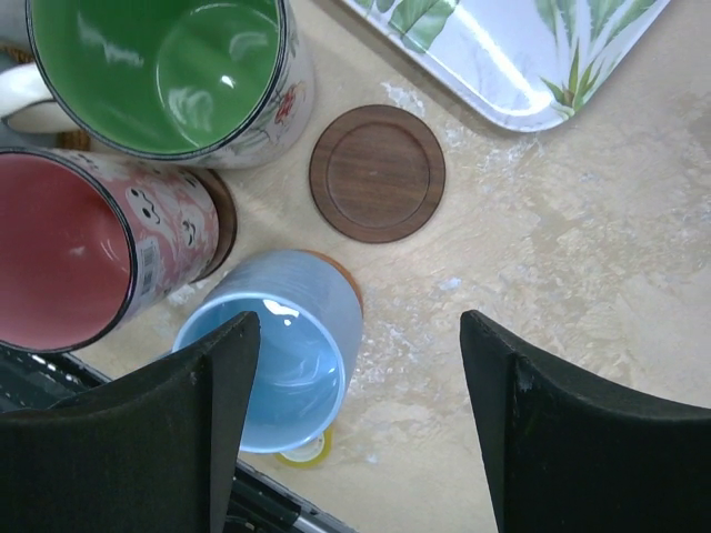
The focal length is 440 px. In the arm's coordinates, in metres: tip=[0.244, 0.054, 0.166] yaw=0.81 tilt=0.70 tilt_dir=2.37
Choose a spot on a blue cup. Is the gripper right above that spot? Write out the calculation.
Blue cup: pixel (304, 302)
Where the gripper would land: (359, 252)
Gap right in the image ~ -0.028 m
Gap up in the image ~ -0.014 m
Image right, in the arm's axes = (cos(yaw), sin(yaw)) = (cos(0.81), sin(0.81)) = (0.689, 0.724)
Image up, in the arm's axes = (-sin(yaw), cos(yaw)) = (-0.724, 0.689)
Move = gap right * image right + gap up * image up = -0.028 * (0.689, 0.724) + (-0.014) * (-0.724, 0.689) = (-0.009, -0.030) m
Target = tip + move = (0.244, 0.054) + (-0.009, -0.030) = (0.235, 0.024) m
Length of the move = sqrt((-0.009)**2 + (-0.030)**2) = 0.031 m
Lined up (within 0.02 m)? 0.031 >= 0.02, so no
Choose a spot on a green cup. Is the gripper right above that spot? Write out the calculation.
Green cup: pixel (191, 82)
Where the gripper would land: (359, 252)
Gap right in the image ~ -0.103 m
Gap up in the image ~ 0.109 m
Image right, in the arm's axes = (cos(yaw), sin(yaw)) = (cos(0.81), sin(0.81)) = (0.689, 0.724)
Image up, in the arm's axes = (-sin(yaw), cos(yaw)) = (-0.724, 0.689)
Move = gap right * image right + gap up * image up = -0.103 * (0.689, 0.724) + 0.109 * (-0.724, 0.689) = (-0.150, 0.001) m
Target = tip + move = (0.244, 0.054) + (-0.150, 0.001) = (0.094, 0.055) m
Length of the move = sqrt((-0.150)**2 + 0.001**2) = 0.150 m
Lined up (within 0.02 m)? 0.150 >= 0.02, so no
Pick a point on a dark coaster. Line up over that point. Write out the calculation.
Dark coaster: pixel (376, 172)
Where the gripper would land: (359, 252)
Gap right in the image ~ 0.011 m
Gap up in the image ~ 0.053 m
Image right, in the arm's axes = (cos(yaw), sin(yaw)) = (cos(0.81), sin(0.81)) = (0.689, 0.724)
Image up, in the arm's axes = (-sin(yaw), cos(yaw)) = (-0.724, 0.689)
Move = gap right * image right + gap up * image up = 0.011 * (0.689, 0.724) + 0.053 * (-0.724, 0.689) = (-0.031, 0.044) m
Target = tip + move = (0.244, 0.054) + (-0.031, 0.044) = (0.213, 0.098) m
Length of the move = sqrt((-0.031)**2 + 0.044**2) = 0.054 m
Lined up already (within 0.02 m)? 0.054 >= 0.02, so no
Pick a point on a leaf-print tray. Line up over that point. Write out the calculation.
Leaf-print tray: pixel (527, 61)
Where the gripper would land: (359, 252)
Gap right in the image ~ 0.108 m
Gap up in the image ~ 0.123 m
Image right, in the arm's axes = (cos(yaw), sin(yaw)) = (cos(0.81), sin(0.81)) = (0.689, 0.724)
Image up, in the arm's axes = (-sin(yaw), cos(yaw)) = (-0.724, 0.689)
Move = gap right * image right + gap up * image up = 0.108 * (0.689, 0.724) + 0.123 * (-0.724, 0.689) = (-0.015, 0.163) m
Target = tip + move = (0.244, 0.054) + (-0.015, 0.163) = (0.229, 0.217) m
Length of the move = sqrt((-0.015)**2 + 0.163**2) = 0.164 m
Lined up already (within 0.02 m)? 0.164 >= 0.02, so no
